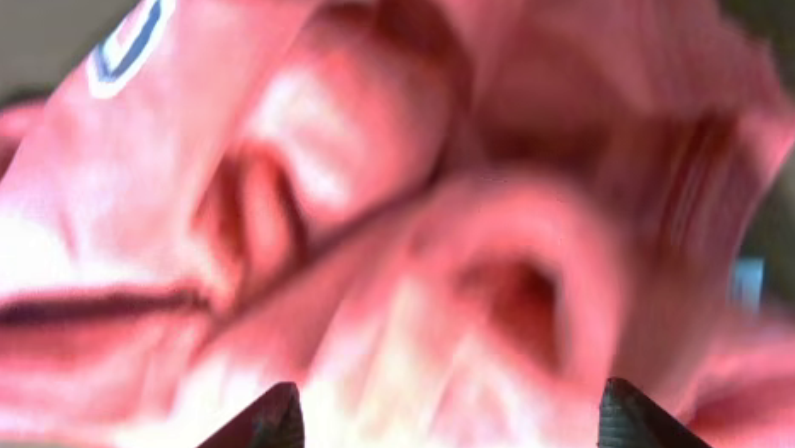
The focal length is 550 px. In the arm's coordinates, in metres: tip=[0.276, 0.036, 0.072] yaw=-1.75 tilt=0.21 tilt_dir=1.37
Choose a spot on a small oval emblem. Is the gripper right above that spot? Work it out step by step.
Small oval emblem: at (130, 41)
Going straight down, the gripper lands at: (503, 234)
Error right in the image: about -0.113 m
Error up in the image: about 0.052 m
Image right, in the arm's axes = (cos(yaw), sin(yaw)) = (cos(-1.75), sin(-1.75)) = (-0.178, -0.984)
Image up, in the arm's axes = (-sin(yaw), cos(yaw)) = (0.984, -0.178)
Move = error right * image right + error up * image up = -0.113 * (-0.178, -0.984) + 0.052 * (0.984, -0.178) = (0.071, 0.102) m
Goal = tip + move = (0.276, 0.036) + (0.071, 0.102) = (0.347, 0.138) m
Length of the move = sqrt(0.071^2 + 0.102^2) = 0.124 m
Lined up (within 0.02 m)? 0.124 >= 0.02, so no
